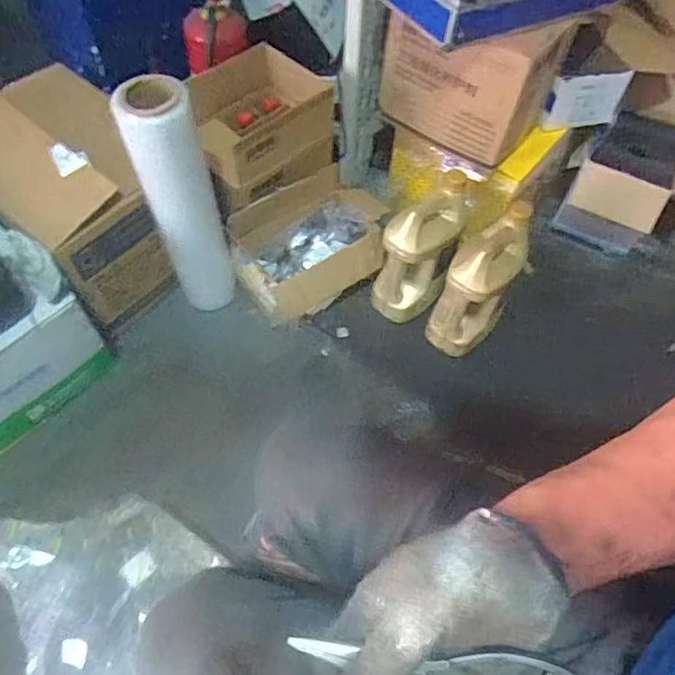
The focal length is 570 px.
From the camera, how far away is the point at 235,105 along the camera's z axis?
4.304ft

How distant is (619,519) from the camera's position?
313mm

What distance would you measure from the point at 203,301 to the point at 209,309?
0.081 feet

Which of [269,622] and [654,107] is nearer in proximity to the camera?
[269,622]

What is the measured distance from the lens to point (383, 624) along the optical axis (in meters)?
0.292

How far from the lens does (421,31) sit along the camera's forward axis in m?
1.003

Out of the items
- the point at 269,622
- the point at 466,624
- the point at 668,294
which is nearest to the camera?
the point at 466,624

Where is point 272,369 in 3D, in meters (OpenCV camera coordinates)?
(-0.136, 0.066, 1.183)

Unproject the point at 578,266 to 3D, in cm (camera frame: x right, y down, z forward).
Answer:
(59.3, -17.5, 139.3)

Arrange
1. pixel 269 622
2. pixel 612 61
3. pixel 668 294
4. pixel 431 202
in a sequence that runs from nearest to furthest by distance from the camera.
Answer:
pixel 269 622 < pixel 431 202 < pixel 612 61 < pixel 668 294

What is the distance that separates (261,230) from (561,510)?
3.397 ft

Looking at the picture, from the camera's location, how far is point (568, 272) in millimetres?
1381

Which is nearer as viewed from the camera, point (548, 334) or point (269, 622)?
point (269, 622)

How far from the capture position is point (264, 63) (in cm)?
122.8

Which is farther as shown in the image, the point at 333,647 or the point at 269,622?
the point at 269,622

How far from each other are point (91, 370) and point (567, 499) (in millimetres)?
1103

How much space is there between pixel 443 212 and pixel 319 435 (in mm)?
500

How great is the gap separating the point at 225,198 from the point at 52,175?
0.326m

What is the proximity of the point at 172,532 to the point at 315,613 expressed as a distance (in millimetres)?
545

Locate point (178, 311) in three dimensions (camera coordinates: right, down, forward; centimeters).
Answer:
(-35.7, -5.8, 127.5)

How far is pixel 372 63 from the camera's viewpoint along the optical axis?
4.079ft

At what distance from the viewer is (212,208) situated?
1.152 meters

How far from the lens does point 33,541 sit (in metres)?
0.766
